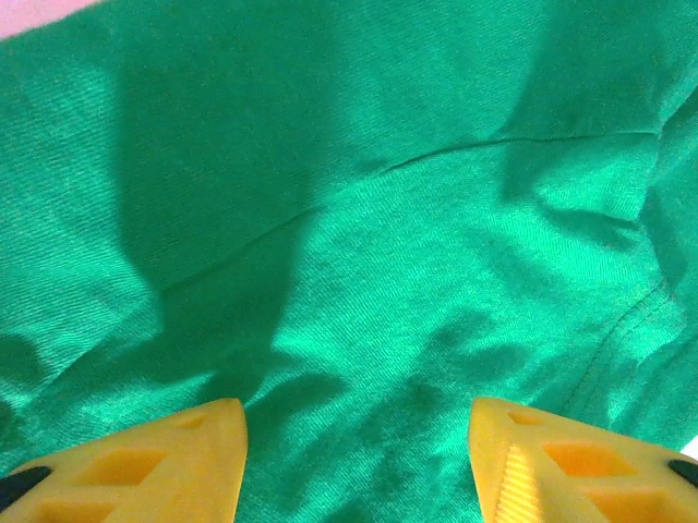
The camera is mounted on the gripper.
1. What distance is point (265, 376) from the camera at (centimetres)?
10.6 centimetres from the camera.
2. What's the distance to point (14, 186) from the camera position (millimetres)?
That's 81 millimetres.
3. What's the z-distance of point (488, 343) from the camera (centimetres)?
12.9 centimetres from the camera.
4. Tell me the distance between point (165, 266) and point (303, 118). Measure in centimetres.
I'd say 4.5 centimetres.
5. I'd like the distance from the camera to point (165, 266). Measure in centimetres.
9.3 centimetres, roughly.
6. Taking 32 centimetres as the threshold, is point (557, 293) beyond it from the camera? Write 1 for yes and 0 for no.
0
